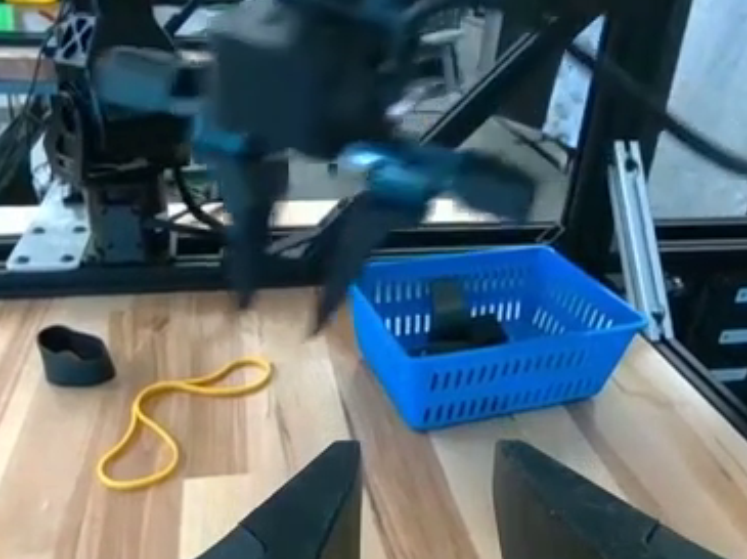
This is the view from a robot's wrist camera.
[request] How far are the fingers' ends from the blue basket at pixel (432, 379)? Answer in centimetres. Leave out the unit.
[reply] 23.9
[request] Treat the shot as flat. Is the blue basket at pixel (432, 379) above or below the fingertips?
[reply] above
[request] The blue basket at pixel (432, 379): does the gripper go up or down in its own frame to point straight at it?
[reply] down
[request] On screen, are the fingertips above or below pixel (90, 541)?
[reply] above
